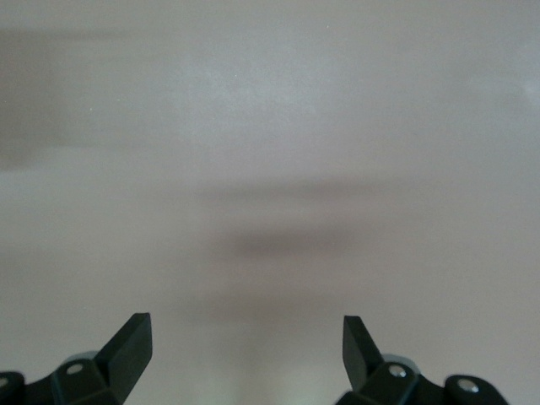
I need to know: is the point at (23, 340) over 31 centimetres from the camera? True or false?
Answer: True.
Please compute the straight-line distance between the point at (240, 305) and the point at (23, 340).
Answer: 41.4 centimetres.
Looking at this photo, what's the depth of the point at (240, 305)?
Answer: 59.2 centimetres.
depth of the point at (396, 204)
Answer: 55.5 centimetres.
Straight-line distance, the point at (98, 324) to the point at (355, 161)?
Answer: 54.8 centimetres.
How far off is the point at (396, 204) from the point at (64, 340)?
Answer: 65.3 centimetres.
